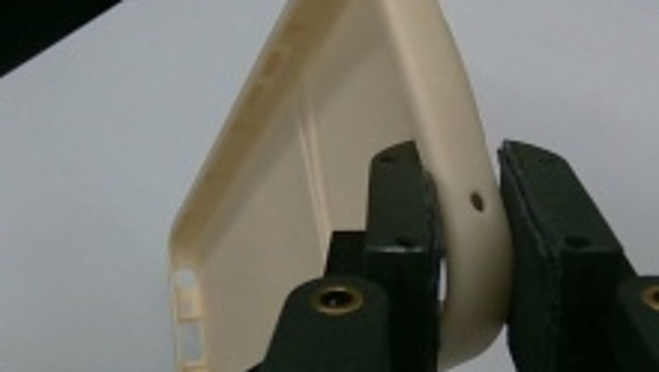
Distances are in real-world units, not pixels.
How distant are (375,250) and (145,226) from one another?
292 millimetres

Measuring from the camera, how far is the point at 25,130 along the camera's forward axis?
43.3 centimetres

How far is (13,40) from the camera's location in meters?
1.09

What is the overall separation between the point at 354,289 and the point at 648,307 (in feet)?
0.10

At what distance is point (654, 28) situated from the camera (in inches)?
13.52

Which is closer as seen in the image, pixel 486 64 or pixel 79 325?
pixel 79 325

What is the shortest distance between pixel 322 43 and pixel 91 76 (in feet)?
1.04

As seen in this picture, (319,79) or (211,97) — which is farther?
(211,97)

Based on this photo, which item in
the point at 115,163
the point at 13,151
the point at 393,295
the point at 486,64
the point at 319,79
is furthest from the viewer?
the point at 13,151

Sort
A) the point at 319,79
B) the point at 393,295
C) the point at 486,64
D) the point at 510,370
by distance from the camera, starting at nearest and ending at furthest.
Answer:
1. the point at 393,295
2. the point at 319,79
3. the point at 510,370
4. the point at 486,64

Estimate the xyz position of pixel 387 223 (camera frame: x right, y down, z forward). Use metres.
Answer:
(0.007, 0.005, 0.081)

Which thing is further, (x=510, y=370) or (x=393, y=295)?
(x=510, y=370)

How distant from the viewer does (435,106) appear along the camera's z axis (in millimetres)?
99

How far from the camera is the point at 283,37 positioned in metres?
0.19

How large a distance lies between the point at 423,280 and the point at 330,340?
0.02 m

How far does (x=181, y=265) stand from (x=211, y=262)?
0.070 ft

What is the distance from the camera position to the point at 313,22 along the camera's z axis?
0.18m

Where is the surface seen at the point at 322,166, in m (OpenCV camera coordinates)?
(-0.001, -0.006, 0.185)

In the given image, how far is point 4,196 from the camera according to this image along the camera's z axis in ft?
1.30

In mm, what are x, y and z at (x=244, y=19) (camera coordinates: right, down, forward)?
(-58, -116, 457)

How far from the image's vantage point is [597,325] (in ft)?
0.24

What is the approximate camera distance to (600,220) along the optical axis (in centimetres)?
7.9

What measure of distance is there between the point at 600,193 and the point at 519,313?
0.22 metres
